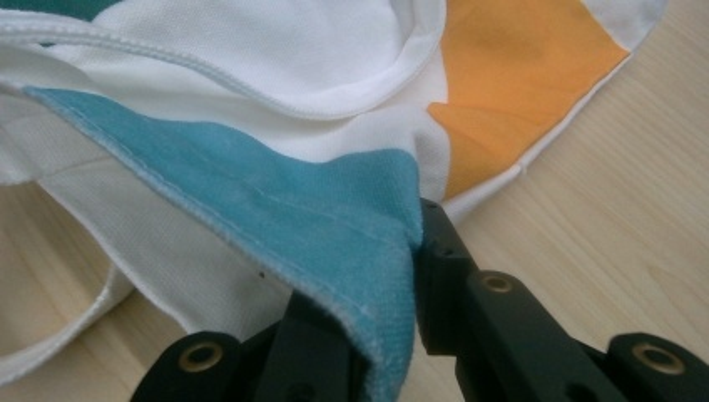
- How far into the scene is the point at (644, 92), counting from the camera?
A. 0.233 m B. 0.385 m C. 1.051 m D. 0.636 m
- A
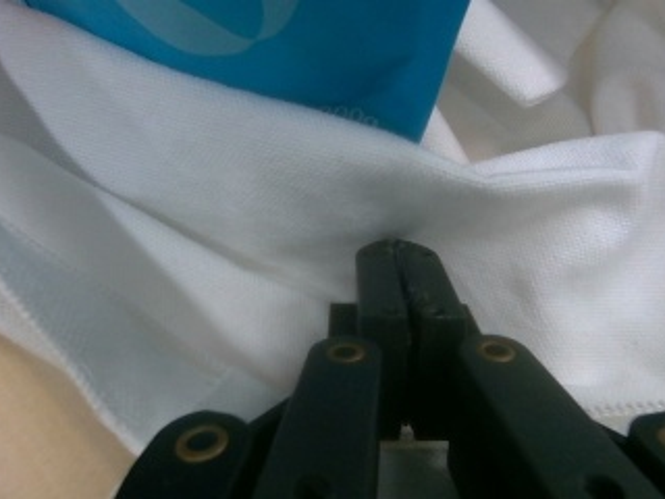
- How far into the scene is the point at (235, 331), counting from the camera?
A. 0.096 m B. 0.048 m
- A
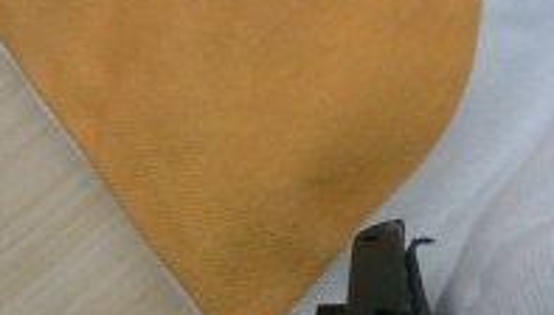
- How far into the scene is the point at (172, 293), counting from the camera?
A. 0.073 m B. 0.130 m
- B
